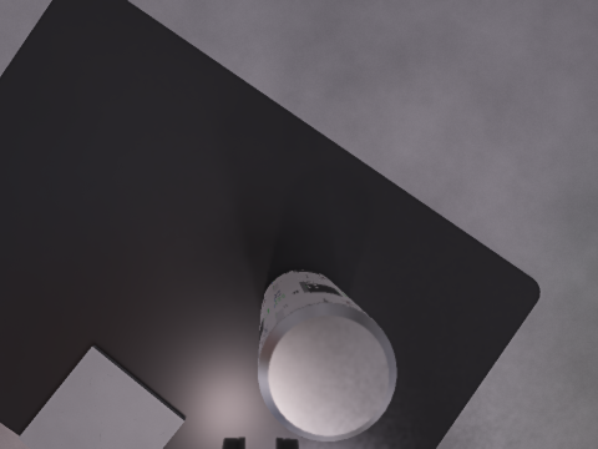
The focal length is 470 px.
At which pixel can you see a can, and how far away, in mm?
(322, 359), 177 mm

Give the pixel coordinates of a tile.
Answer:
[102,410]

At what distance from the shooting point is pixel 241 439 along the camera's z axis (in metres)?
0.109

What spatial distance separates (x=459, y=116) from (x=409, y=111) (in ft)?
0.108

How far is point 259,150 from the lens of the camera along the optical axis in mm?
309

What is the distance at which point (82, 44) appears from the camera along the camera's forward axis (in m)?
0.300

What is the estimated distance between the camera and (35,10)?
300 mm

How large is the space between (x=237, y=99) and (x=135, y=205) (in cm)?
9.7

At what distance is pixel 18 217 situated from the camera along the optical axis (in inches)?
11.72

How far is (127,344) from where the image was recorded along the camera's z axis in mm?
303

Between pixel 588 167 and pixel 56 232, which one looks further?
pixel 588 167

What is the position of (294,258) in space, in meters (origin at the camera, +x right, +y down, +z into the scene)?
(-0.003, 0.023, 0.311)

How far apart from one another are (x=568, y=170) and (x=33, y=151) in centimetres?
35.3

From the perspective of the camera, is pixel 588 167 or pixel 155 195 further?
pixel 588 167

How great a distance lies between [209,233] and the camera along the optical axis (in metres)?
0.307

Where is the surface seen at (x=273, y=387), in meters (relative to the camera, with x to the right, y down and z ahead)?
(-0.010, 0.061, 0.176)

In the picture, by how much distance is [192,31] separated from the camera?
12.10 inches

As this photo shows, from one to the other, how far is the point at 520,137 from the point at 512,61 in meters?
0.050
